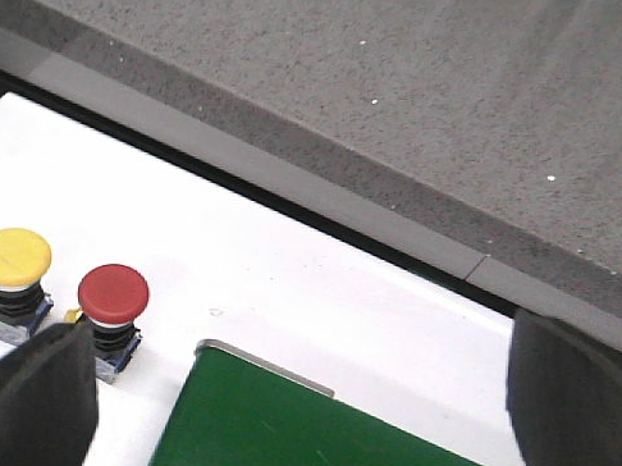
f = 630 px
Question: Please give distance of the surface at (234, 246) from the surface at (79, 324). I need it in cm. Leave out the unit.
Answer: 39.2

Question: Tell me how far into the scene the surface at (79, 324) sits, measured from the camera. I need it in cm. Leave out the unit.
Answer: 9.9

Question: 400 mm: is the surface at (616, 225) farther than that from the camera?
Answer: yep

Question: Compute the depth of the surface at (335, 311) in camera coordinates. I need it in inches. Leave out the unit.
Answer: 19.0

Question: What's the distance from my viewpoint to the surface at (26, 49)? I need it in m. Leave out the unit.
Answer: 0.489

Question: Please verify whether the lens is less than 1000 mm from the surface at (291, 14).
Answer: yep

